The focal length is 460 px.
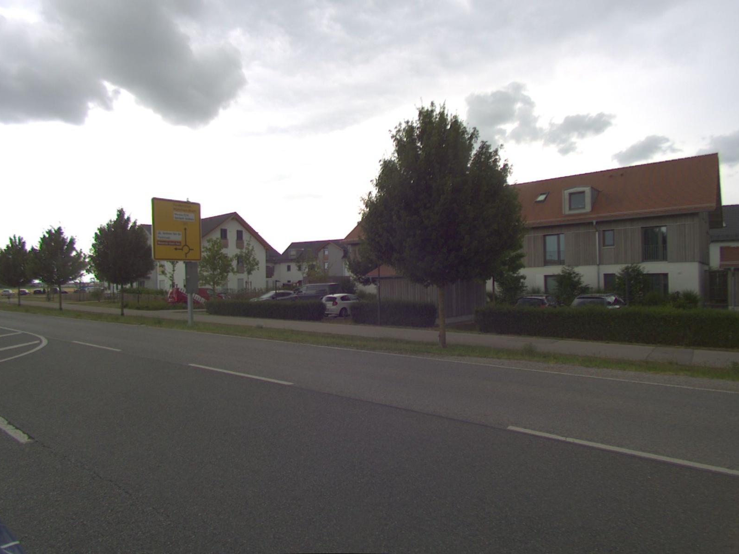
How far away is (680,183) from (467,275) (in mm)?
24762

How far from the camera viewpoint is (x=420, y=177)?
13.1 m

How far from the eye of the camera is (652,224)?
30.0 m

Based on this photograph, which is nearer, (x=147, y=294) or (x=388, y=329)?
(x=388, y=329)

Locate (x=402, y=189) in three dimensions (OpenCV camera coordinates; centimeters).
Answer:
(93, -241, 1312)

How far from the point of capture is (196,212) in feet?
72.2

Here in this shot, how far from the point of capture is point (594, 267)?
32.1 meters

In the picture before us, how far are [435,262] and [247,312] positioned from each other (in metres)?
18.6

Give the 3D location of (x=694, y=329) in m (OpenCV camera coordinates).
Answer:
(10.40, 1.64, 15.58)

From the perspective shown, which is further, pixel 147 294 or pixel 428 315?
pixel 147 294

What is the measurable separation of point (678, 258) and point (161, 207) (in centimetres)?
2956

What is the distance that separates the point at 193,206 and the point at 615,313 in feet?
60.7

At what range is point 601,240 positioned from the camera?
31.7 metres

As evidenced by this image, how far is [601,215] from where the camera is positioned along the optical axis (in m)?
31.2

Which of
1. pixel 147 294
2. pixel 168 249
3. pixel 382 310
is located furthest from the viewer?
pixel 147 294

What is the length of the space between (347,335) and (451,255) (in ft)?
24.4

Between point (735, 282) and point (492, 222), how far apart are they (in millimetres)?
23041

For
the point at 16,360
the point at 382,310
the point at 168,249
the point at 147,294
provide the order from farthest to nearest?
the point at 147,294
the point at 382,310
the point at 168,249
the point at 16,360

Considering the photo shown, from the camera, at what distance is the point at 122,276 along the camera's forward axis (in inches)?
1119

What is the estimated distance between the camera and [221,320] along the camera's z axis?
28541 mm

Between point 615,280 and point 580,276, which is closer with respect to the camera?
point 615,280

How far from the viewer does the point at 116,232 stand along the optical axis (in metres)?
28.5

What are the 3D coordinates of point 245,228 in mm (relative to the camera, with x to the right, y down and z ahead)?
(-14947, -5694, 54527)
